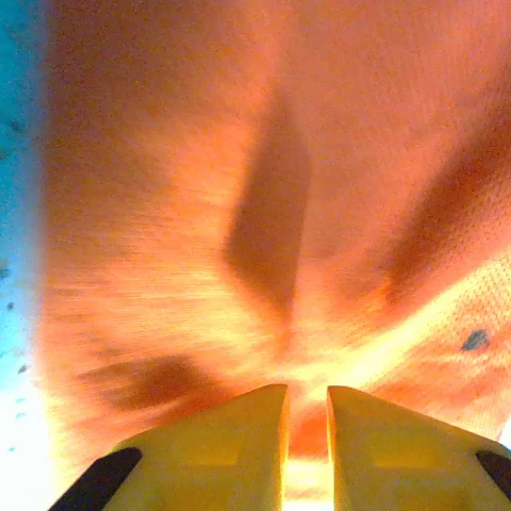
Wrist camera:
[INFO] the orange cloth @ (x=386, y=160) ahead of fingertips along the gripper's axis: 2 cm
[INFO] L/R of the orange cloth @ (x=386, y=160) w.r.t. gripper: right
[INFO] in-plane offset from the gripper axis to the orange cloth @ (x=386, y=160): 2 cm right, then 5 cm up
